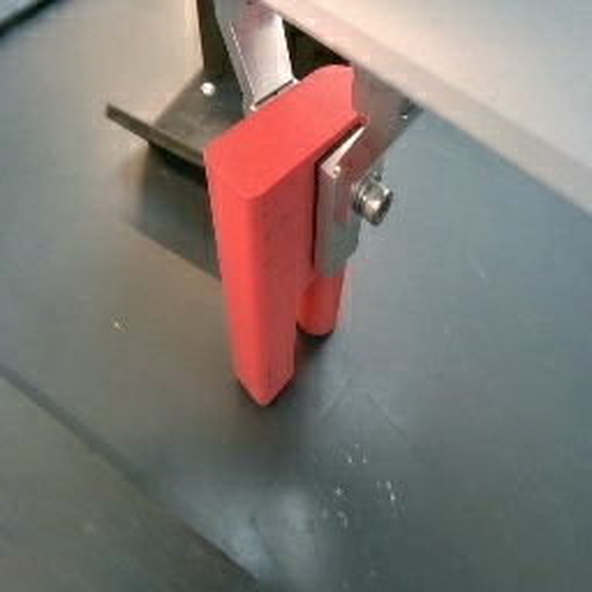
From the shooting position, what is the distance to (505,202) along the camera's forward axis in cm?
25.5

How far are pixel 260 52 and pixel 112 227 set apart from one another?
0.147m

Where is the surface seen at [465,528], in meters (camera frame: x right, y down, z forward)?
(0.081, 0.080, 0.163)

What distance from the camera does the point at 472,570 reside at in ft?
0.513

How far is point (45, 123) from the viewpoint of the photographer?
26.4 centimetres

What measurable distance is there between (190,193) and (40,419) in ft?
0.435

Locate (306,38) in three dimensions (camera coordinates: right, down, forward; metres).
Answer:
(0.012, -0.128, 0.238)

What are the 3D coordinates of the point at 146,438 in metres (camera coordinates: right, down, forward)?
(-0.068, 0.051, 0.173)

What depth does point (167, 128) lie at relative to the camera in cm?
25.6

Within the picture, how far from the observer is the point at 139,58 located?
0.998 ft

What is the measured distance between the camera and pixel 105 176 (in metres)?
0.244

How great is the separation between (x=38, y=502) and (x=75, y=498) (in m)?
0.012

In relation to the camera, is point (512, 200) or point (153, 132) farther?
point (512, 200)

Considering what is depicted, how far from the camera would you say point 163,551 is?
13.5cm

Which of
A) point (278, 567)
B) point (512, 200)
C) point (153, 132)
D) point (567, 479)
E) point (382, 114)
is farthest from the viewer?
point (512, 200)

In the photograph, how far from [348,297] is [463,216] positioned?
10.0 cm

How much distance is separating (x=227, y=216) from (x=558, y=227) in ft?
0.805

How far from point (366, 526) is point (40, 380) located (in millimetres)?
169

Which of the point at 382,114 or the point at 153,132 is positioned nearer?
the point at 382,114

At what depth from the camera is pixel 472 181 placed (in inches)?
10.30

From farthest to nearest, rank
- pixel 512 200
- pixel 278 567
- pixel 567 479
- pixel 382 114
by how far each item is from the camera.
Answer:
pixel 512 200, pixel 567 479, pixel 278 567, pixel 382 114

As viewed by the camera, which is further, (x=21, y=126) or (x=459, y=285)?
(x=21, y=126)

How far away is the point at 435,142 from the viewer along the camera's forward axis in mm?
278
